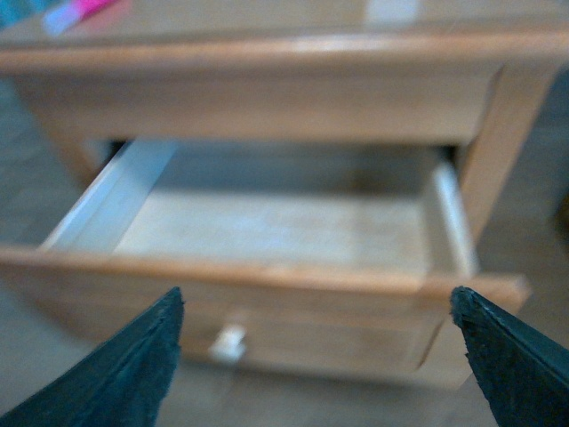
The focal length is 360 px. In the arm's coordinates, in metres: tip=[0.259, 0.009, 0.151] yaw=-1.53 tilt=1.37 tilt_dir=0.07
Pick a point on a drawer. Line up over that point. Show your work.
Drawer: at (267, 233)
Where the gripper would land: below the picture
Error right in the picture ≈ -0.053 m
Error up in the picture ≈ 0.222 m
Picture right, in the arm's axes = (cos(yaw), sin(yaw)) = (cos(-1.53), sin(-1.53)) = (0.041, -0.999)
Picture up, in the arm's axes = (-sin(yaw), cos(yaw)) = (0.999, 0.041)
Move = error right × picture right + error up × picture up = -0.053 × (0.041, -0.999) + 0.222 × (0.999, 0.041) = (0.220, 0.062) m
Goal = tip + move = (0.259, 0.009) + (0.220, 0.062) = (0.479, 0.071) m
Length of the move = √(0.220² + 0.062²) = 0.229 m
Lined up to begin with (within 0.02 m)? 0.229 ≥ 0.02, so no
